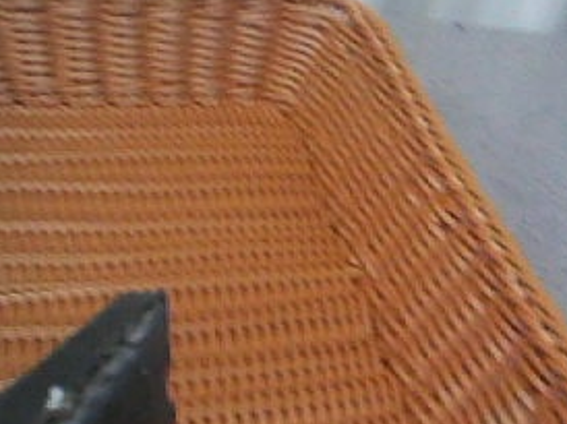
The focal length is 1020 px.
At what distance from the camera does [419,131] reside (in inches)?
16.39

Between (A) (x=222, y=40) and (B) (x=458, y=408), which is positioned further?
(A) (x=222, y=40)

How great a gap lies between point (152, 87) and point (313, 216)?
10.9 centimetres

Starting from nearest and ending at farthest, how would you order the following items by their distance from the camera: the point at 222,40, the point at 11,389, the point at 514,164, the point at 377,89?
the point at 11,389
the point at 377,89
the point at 222,40
the point at 514,164

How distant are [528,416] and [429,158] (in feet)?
0.397

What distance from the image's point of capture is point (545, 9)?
2.235 feet

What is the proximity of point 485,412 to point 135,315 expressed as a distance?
25.0 centimetres

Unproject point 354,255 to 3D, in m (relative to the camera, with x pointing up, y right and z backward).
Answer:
(-0.018, 0.029, -0.421)

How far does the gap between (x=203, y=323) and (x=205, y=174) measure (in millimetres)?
91

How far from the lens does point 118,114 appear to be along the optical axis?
48.0 centimetres

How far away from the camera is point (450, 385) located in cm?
35.2

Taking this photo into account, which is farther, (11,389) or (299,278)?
(299,278)

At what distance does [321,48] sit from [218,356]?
188 millimetres

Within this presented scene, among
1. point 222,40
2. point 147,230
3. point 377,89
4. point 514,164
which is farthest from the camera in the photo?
point 514,164

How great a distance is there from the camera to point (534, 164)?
538 mm

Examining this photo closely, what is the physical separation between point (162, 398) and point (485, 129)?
1.550 feet

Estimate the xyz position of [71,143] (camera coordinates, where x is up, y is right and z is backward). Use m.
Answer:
(0.030, -0.092, -0.457)

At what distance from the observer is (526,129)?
567mm

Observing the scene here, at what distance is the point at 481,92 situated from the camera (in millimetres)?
595

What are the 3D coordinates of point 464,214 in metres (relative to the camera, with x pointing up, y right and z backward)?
(-0.001, 0.067, -0.377)

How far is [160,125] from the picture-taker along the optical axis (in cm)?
47.9

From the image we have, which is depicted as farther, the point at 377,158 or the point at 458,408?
the point at 377,158

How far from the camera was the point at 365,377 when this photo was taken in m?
0.371
